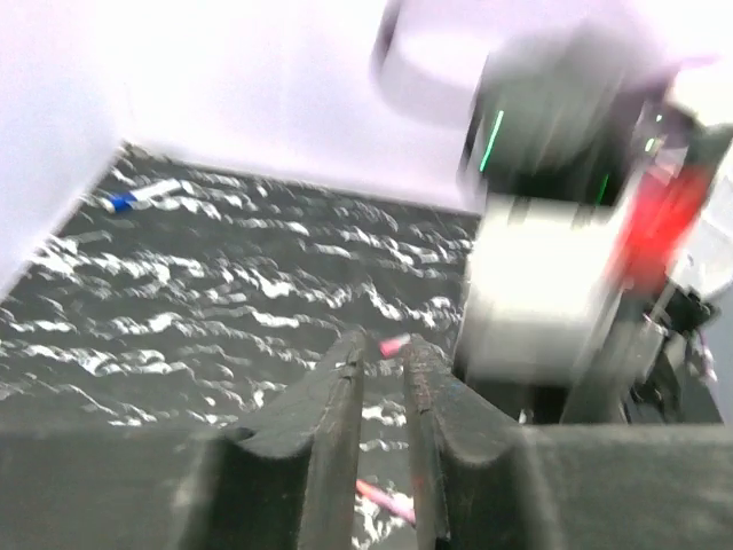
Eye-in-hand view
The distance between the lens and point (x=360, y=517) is 450 millimeters.
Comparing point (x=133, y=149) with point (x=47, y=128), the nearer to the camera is point (x=47, y=128).
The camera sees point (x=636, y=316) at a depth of 147 millimeters.
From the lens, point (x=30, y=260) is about 605 millimeters away.
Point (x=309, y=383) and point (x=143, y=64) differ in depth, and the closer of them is point (x=309, y=383).
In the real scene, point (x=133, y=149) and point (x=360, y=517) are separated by 658 millimeters, point to point.
